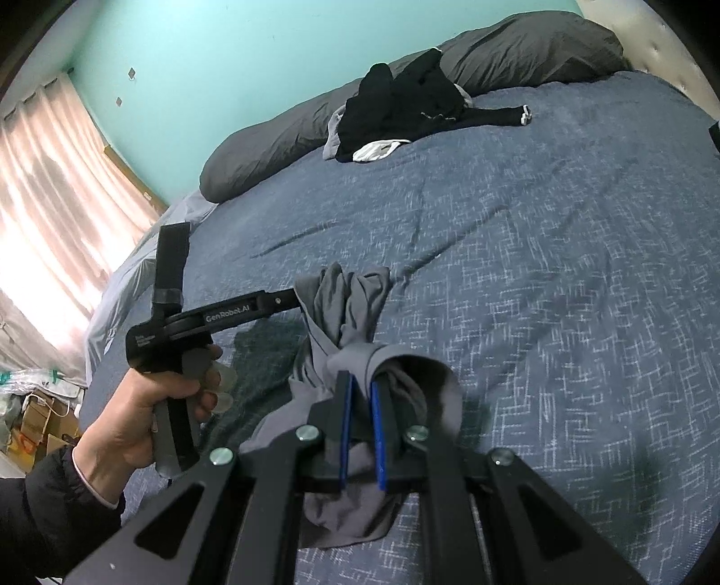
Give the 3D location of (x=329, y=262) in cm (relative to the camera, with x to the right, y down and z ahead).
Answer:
(-3.5, -5.8, 33.1)

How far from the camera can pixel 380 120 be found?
0.56 m

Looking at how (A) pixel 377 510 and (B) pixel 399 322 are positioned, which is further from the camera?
(B) pixel 399 322

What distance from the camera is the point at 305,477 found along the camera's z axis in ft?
0.21

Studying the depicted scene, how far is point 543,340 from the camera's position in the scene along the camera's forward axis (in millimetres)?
156

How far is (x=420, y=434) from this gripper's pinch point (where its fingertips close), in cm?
5.7

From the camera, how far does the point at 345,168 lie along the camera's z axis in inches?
22.76

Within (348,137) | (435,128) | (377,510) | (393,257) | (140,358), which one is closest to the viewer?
(377,510)

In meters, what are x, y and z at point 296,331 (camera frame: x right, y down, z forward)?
(-0.064, 0.023, 0.283)

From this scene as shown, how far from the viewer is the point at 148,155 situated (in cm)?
127.3

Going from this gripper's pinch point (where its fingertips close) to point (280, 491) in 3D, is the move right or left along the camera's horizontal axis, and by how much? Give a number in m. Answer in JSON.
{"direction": "left", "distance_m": 0.019}

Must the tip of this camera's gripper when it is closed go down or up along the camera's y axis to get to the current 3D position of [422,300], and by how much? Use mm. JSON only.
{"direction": "up", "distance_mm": 44}

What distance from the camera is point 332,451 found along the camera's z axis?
2.79 inches

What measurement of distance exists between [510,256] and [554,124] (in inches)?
14.51

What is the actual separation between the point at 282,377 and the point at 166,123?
181.2cm

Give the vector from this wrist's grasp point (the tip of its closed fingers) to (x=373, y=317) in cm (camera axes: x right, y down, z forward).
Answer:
(1.2, -3.0, 11.2)

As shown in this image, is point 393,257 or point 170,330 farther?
point 393,257

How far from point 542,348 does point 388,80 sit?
85.9 cm

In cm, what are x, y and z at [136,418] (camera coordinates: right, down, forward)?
(-16.8, 8.3, 14.8)

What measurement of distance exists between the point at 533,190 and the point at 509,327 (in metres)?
0.18

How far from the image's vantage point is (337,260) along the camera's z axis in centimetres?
32.7

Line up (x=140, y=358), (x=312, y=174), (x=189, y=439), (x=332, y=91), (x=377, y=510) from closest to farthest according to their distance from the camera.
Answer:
(x=377, y=510) < (x=140, y=358) < (x=189, y=439) < (x=312, y=174) < (x=332, y=91)

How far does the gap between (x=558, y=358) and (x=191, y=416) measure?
276mm

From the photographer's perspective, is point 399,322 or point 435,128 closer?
point 399,322

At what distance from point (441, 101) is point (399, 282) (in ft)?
1.85

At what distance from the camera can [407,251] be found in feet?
0.89

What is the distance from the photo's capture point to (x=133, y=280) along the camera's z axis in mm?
849
